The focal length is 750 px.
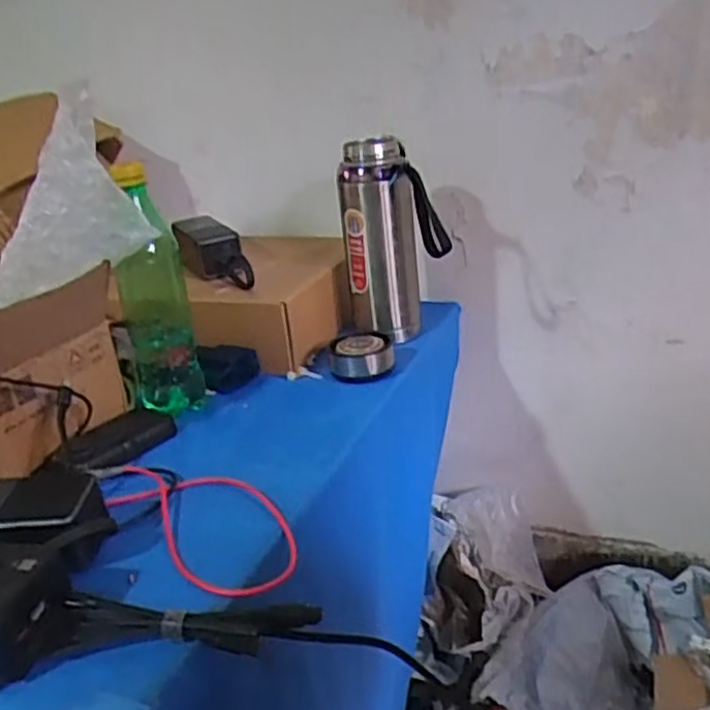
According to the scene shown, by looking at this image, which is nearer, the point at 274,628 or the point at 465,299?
the point at 274,628

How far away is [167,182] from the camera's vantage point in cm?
105.5

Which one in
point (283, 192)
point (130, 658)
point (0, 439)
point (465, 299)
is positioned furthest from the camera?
point (283, 192)

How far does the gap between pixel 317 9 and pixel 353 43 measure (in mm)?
56

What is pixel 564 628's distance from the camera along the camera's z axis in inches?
37.70

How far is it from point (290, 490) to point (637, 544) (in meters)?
0.591

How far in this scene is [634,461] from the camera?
37.05 inches

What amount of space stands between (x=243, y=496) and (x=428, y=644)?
0.456m

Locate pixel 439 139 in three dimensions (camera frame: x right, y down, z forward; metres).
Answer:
(0.102, -0.259, 0.896)

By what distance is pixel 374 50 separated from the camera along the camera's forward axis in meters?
0.857

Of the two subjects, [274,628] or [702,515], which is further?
[702,515]

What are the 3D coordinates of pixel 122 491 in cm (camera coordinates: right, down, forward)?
(-19.1, 11.2, 61.6)

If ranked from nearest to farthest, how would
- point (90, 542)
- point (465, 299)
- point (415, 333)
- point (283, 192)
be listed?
1. point (90, 542)
2. point (415, 333)
3. point (465, 299)
4. point (283, 192)

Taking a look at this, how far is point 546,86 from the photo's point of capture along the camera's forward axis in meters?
0.815

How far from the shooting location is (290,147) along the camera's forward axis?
3.241ft

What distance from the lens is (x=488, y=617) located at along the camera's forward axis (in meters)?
0.952

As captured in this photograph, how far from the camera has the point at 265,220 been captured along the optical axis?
1.071 meters

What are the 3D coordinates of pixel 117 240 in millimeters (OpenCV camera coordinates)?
(-198, -96, 625)

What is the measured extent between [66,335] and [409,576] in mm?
481

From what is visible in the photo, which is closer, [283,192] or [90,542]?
[90,542]

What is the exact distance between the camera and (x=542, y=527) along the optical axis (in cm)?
103.5

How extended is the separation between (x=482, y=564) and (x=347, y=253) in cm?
44.5

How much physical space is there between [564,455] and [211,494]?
0.548m
